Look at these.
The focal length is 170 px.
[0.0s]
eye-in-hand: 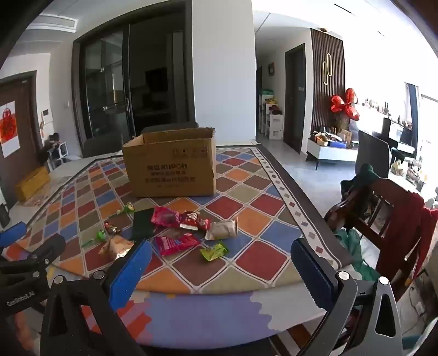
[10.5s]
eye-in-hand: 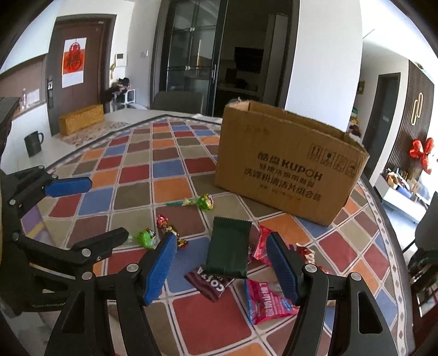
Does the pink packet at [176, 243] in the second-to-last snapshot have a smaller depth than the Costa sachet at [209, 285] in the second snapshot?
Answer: no
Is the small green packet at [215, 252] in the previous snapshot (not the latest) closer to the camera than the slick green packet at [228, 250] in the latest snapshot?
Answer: no
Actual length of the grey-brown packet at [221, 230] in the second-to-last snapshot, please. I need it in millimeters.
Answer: 58 mm
